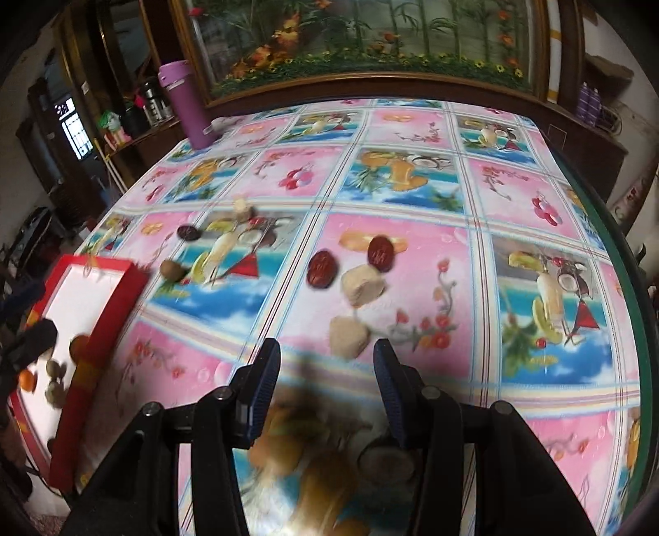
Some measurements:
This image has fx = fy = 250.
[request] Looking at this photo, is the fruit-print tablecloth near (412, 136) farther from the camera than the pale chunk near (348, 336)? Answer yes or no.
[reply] yes
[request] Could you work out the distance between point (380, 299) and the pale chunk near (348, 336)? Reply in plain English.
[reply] Roughly 0.037 m.
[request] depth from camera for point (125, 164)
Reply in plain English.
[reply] That's 1.399 m.
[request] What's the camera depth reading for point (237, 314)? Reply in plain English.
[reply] Roughly 0.177 m from the viewpoint.
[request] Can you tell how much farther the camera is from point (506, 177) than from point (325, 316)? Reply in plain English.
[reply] Just about 0.068 m.
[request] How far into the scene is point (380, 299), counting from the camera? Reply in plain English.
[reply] About 0.166 m.
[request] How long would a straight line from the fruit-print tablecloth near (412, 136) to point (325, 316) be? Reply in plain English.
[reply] Around 0.302 m, point to point.
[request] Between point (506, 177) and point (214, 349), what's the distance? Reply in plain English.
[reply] Around 0.350 m.
